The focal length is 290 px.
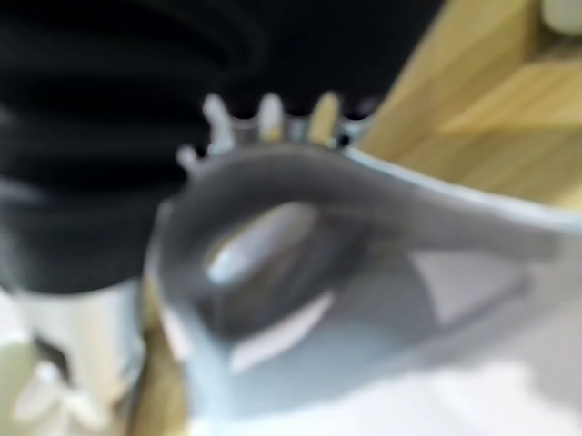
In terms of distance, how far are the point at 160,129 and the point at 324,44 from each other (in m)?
0.043

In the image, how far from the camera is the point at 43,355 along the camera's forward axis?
11.4cm

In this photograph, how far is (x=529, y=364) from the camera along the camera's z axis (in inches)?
4.71

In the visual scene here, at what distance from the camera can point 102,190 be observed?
7.0cm

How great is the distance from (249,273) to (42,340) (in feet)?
0.379

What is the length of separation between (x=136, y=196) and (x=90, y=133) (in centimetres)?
1.8

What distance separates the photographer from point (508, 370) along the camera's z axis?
12.4cm

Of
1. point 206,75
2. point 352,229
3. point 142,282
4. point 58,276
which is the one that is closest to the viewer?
point 206,75

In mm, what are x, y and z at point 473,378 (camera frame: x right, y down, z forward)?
(88, 66, 129)

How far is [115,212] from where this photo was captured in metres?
0.074

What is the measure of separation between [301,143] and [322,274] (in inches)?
3.55

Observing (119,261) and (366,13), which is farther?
(119,261)

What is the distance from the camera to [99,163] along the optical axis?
0.217ft

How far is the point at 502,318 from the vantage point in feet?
0.438

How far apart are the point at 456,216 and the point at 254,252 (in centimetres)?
12.2

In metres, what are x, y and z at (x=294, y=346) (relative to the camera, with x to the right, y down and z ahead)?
(0.010, 0.066, 0.164)

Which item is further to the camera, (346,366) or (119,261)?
(346,366)

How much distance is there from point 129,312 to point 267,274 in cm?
9.5

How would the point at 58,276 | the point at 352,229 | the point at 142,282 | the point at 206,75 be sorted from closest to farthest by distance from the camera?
the point at 206,75, the point at 58,276, the point at 142,282, the point at 352,229

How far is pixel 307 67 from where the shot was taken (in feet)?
0.238

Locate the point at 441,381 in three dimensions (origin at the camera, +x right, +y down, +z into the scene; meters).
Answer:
(0.075, 0.069, 0.132)

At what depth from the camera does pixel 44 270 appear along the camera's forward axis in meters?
0.081
